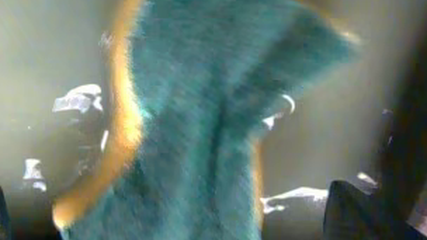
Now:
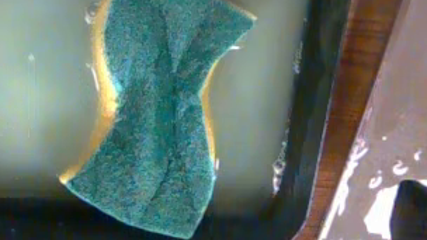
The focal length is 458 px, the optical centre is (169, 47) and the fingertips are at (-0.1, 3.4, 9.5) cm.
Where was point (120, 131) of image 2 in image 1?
[142, 170]
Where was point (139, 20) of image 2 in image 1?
[186, 31]
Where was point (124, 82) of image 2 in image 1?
[154, 110]
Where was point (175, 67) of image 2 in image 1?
[228, 96]
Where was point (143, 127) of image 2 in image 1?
[174, 174]
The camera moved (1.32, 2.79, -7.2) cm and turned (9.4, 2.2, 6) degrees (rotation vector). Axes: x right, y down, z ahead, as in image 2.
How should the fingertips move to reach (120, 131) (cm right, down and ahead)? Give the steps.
Match in image 1: (142, 170)
Lens distortion: small
Corrected for the turn = (142, 170) rotated by (-9.4, -2.2, -6) degrees = (140, 259)
Shift in y = 259 - 131 = 128 px
Pixels from centre = 259 - 47 = 212 px
Depth = (focal length × move down - pixels from centre × move ahead) / shift = (458 × 2.79 - 212 × (-7.2)) / 128 = (1277.82 - (-1526.4)) / 128 = 2804.22 / 128 = 21.9 cm
Right of the camera = (x - centre x) × depth / focal length = (120 - 169) × 21.9 / 458 = -2.3 cm
Down from the camera = (y - centre y) × depth / focal length = (131 - 47) × 21.9 / 458 = 4.0 cm
Offset = (right, down, depth) - fingertips = (-2.3, 4.0, 21.9) - (-0.1, 3.4, 9.5) = (-2.2, 0.6, 12.4) cm
If I closed now, would that point be between the fingertips? no
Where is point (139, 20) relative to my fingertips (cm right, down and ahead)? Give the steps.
Match in image 1: (186, 31)
Lens distortion: small
Corrected for the turn = (186, 31) rotated by (-9.4, -2.2, -6) degrees = (171, 106)
Shift in y = 106 - 20 = 86 px
Pixels from centre = 106 - 47 = 59 px
Depth = (focal length × move down - pixels from centre × move ahead) / shift = (458 × 2.79 - 59 × (-7.2)) / 86 = (1277.82 - (-424.8)) / 86 = 1702.62 / 86 = 19.8 cm
Right of the camera = (x - centre x) × depth / focal length = (139 - 169) × 19.8 / 458 = -1.3 cm
Down from the camera = (y - centre y) × depth / focal length = (20 - 47) × 19.8 / 458 = -1.2 cm
Offset = (right, down, depth) - fingertips = (-1.3, -1.2, 19.8) - (-0.1, 3.4, 9.5) = (-1.2, -4.6, 10.3) cm
If I closed now, would that point be between the fingertips? no
